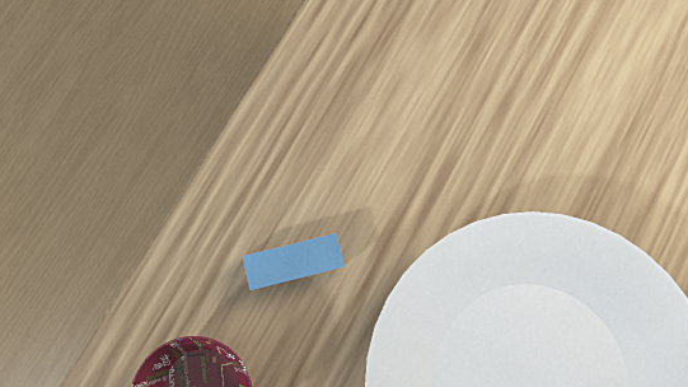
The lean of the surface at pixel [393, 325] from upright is 66 degrees.
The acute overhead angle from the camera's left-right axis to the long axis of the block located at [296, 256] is 14 degrees.
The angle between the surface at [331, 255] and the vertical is 90 degrees.
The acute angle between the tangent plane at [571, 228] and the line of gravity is 66 degrees.
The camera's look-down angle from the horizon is 82 degrees.
